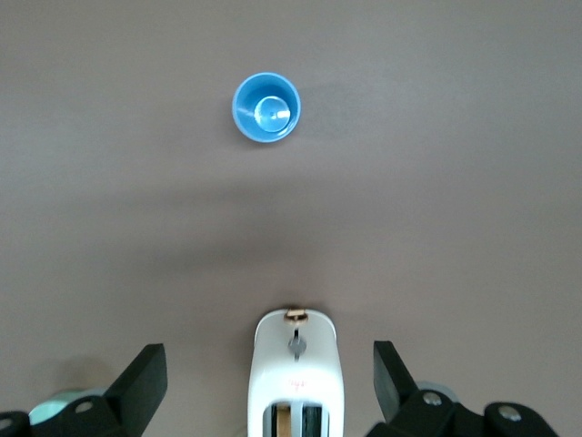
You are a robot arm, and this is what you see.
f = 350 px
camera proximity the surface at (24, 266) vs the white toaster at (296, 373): The white toaster at (296, 373).
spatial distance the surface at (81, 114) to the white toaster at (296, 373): 495 mm.
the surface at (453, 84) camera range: 512 mm.
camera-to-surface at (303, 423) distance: 483 mm.
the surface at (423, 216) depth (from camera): 558 mm.
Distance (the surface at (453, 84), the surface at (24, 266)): 753 mm.
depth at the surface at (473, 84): 511 mm.
